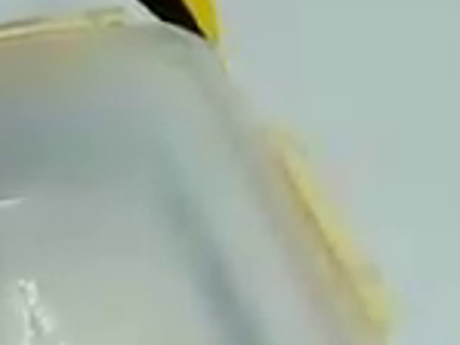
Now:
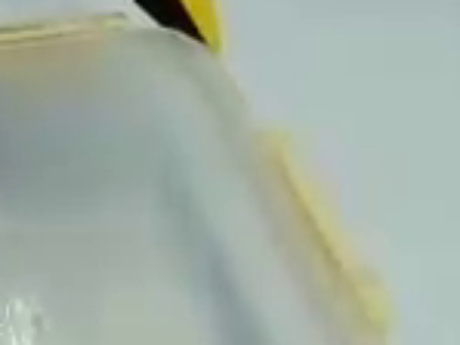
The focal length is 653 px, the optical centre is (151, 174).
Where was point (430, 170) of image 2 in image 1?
[403, 25]
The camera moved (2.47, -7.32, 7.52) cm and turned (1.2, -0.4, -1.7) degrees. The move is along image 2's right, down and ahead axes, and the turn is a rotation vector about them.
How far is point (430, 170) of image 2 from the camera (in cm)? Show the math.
Same point in image 1: (403, 25)
Lens distortion: too large to triangulate
Estimated depth: about 27.5 cm
